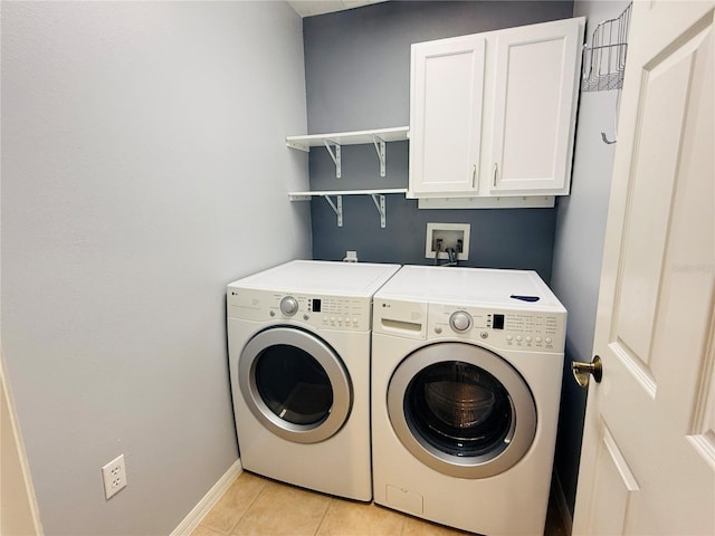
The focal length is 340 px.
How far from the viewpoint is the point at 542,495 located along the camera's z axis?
127 cm

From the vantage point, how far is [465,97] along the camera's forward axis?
1578 millimetres

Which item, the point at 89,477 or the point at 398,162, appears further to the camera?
the point at 398,162

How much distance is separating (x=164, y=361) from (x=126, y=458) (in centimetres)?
32

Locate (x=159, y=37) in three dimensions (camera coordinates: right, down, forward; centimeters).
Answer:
(-68, -79, 118)

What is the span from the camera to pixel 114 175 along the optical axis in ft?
3.47

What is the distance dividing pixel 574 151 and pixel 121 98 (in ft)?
5.72

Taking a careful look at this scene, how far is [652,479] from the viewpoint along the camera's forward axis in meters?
0.55

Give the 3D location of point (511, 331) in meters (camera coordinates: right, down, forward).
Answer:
(0.53, 0.22, 1.19)

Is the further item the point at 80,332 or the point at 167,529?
the point at 167,529

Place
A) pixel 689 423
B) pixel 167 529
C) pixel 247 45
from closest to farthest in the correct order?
pixel 689 423 < pixel 167 529 < pixel 247 45

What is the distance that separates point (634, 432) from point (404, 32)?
2.07m

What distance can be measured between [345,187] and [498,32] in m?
1.11

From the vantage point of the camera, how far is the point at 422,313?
1278mm

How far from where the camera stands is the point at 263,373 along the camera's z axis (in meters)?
1.60

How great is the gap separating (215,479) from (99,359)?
2.89ft

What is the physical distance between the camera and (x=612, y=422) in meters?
0.71

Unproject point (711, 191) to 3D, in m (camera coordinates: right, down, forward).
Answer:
(0.46, -0.10, 0.45)

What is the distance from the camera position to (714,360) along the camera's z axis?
1.44ft

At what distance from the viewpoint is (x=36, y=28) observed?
849mm

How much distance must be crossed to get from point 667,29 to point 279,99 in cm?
173

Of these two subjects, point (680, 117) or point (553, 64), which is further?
point (553, 64)

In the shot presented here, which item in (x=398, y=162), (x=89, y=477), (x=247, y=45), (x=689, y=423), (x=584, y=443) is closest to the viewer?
(x=689, y=423)
